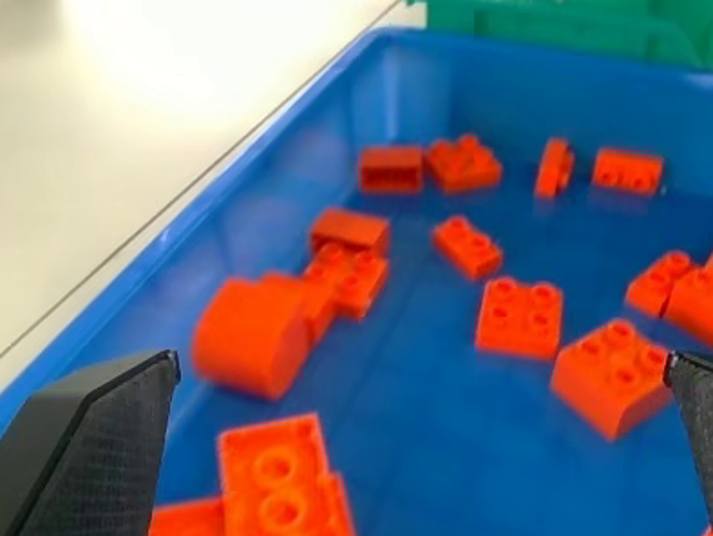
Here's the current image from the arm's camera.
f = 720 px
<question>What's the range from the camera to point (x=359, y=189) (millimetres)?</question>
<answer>about 356 mm</answer>
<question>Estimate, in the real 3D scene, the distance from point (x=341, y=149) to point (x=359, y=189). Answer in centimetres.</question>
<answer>about 2.7 cm</answer>
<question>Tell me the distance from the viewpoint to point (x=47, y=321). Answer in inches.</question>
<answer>about 11.9 in</answer>
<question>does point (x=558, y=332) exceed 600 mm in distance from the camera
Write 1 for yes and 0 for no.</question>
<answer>0</answer>
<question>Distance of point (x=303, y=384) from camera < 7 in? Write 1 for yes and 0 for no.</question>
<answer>0</answer>
